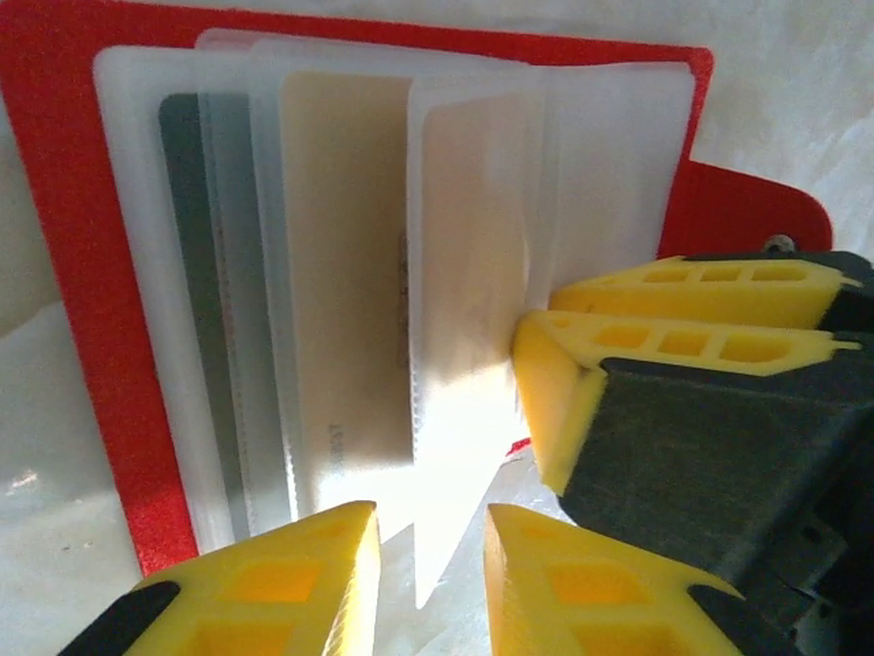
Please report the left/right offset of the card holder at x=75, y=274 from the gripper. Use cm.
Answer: 5.2cm to the left
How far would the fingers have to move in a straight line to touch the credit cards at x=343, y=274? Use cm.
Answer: 4.8cm
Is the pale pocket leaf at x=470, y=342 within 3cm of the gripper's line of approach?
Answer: yes
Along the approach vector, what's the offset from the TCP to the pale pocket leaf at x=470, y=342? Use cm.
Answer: 3.8cm
